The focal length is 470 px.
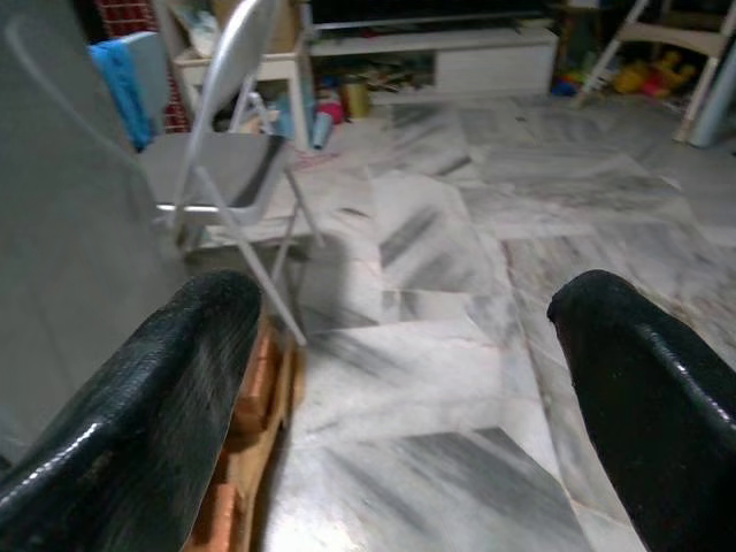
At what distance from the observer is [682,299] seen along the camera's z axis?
1176 mm

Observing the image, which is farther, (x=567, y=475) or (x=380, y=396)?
(x=380, y=396)

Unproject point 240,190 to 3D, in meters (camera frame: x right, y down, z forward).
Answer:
(-0.252, -0.161, 0.941)

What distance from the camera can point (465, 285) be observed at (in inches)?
49.51

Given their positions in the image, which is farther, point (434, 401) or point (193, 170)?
point (434, 401)

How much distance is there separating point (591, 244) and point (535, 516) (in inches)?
32.90

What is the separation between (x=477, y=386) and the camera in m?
1.011

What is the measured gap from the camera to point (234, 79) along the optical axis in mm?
826

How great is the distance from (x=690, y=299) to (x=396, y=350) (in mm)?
764

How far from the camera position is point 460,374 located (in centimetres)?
103.9

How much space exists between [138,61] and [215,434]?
4.074 feet

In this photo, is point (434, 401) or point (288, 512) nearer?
point (288, 512)

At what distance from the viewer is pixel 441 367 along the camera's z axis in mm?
1055

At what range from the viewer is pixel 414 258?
53.52 inches

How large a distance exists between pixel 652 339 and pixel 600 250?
1426 mm

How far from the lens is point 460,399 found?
991mm

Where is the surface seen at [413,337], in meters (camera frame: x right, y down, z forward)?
(0.114, 0.161, 1.127)
